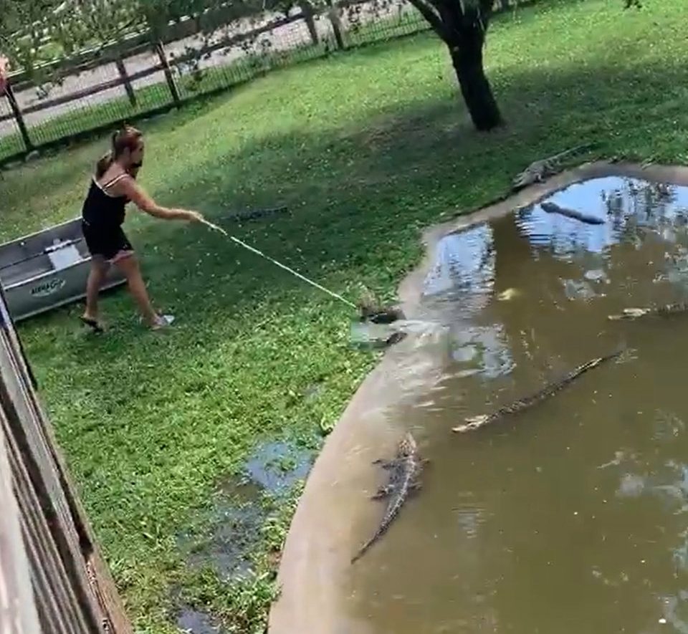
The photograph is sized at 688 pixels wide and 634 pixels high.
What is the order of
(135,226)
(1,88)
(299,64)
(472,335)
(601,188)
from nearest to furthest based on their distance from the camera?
(1,88) < (472,335) < (601,188) < (135,226) < (299,64)

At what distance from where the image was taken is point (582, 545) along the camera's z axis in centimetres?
491

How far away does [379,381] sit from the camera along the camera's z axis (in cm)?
672

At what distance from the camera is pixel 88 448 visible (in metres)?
6.75

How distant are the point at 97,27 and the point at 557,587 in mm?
8574

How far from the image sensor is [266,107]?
47.3ft

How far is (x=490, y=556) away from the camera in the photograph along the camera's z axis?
504cm

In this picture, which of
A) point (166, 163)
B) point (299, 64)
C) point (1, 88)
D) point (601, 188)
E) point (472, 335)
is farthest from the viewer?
point (299, 64)

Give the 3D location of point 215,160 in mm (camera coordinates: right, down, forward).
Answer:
(-1493, -1821, 12641)

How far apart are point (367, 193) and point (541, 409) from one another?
13.9 feet

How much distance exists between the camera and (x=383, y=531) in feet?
17.5

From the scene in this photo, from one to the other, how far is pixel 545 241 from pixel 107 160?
3296 mm

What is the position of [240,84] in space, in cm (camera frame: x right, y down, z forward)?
(-157, -353, 1655)

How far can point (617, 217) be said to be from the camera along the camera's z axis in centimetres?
827

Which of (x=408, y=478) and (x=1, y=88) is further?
(x=408, y=478)

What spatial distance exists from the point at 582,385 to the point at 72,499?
3097mm

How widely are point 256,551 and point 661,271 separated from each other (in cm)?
349

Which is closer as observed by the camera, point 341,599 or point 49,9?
point 341,599

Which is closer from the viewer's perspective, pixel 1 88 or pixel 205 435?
pixel 1 88

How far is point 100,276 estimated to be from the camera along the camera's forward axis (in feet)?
27.1

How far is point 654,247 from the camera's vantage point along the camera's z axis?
301 inches

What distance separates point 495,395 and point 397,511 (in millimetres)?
1156

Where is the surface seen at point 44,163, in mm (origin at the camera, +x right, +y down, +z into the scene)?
(-4294, -2201, 15633)
